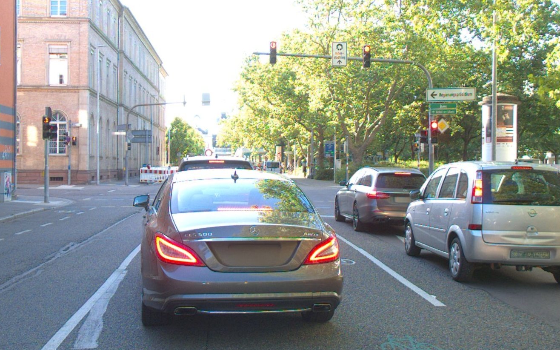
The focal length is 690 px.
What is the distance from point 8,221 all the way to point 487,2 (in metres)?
15.8

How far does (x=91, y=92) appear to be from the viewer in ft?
146

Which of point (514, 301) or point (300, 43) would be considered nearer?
point (514, 301)

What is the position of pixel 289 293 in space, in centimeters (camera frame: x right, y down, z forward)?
(8, 93, 568)

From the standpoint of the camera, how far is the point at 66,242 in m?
13.5

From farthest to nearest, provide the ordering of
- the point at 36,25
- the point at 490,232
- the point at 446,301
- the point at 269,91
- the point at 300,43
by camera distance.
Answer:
the point at 269,91 → the point at 300,43 → the point at 36,25 → the point at 490,232 → the point at 446,301

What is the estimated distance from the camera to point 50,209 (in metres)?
23.0

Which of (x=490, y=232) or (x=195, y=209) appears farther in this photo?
(x=490, y=232)

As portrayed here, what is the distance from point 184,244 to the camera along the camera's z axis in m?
5.63

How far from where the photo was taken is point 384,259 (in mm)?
11381

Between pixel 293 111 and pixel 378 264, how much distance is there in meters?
60.0

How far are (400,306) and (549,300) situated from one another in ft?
6.40

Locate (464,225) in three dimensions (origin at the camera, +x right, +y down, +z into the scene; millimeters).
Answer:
(2477, 649, 9408)

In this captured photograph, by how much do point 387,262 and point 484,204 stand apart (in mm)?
2240

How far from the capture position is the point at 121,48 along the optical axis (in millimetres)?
55781

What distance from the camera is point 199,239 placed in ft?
18.6

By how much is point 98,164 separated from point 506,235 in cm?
4110

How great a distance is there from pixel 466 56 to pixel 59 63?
26.9m

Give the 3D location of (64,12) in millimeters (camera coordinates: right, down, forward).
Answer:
(-13932, -9992, 43468)

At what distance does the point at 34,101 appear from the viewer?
1701 inches

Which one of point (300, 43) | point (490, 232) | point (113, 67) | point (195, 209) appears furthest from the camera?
point (113, 67)

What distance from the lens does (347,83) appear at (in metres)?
54.6
